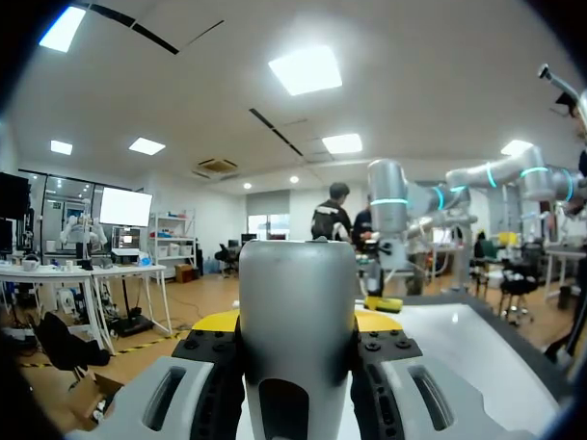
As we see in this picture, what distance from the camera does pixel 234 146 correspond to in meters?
3.38

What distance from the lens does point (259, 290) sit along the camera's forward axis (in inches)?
2.86

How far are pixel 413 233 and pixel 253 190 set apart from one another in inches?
188.95

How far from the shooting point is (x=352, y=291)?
0.259 ft

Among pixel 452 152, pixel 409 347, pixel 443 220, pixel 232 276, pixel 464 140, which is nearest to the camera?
pixel 409 347

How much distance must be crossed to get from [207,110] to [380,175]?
2579mm

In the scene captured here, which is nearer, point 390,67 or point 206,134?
point 390,67

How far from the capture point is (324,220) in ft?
6.69

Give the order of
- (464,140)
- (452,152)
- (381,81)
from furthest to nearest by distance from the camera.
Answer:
(452,152) > (464,140) > (381,81)

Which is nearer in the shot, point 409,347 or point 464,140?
point 409,347

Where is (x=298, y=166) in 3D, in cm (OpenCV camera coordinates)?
(9.9, -115.5, 426.8)

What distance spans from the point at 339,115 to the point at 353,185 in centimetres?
262.2

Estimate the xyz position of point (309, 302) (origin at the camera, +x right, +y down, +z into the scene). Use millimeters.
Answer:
(6, 30, 69)

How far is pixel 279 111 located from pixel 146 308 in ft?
10.80

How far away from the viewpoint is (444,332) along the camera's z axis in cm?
37.1

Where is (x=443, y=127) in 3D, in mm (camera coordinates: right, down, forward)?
(2293, -1450, 2271)

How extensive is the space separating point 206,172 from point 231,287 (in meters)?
2.73

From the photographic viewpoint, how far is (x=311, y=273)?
2.81 inches

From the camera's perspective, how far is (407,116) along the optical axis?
2268 mm

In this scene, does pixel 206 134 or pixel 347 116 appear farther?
pixel 206 134

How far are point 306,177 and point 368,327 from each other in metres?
4.88

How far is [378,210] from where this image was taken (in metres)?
0.49

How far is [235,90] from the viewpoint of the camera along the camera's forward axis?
1915 millimetres
